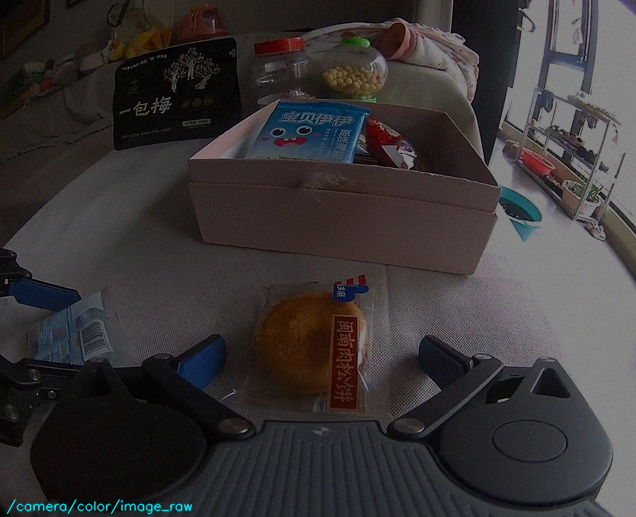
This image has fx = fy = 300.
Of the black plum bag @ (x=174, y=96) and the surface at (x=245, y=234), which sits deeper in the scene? black plum bag @ (x=174, y=96)
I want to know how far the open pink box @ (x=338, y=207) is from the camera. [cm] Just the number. 17.2
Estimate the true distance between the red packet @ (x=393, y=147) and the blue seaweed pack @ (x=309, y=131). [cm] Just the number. 7.3
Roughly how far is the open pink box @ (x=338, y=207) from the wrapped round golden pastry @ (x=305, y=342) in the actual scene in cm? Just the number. 8.2
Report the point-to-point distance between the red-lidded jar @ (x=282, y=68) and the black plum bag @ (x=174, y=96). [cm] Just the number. 19.4
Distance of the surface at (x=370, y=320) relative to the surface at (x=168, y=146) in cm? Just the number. 41.1
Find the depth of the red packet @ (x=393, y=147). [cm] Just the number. 23.5
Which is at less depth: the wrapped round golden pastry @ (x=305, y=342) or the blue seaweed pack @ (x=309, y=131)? wrapped round golden pastry
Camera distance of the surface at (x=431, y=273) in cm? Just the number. 19.1
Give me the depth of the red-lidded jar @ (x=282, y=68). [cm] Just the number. 30.9
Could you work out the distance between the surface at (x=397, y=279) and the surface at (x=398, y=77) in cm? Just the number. 33.0
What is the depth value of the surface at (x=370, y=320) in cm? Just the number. 16.3
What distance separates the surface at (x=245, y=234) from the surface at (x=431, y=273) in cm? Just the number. 13.0
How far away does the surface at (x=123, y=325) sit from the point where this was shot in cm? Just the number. 15.4
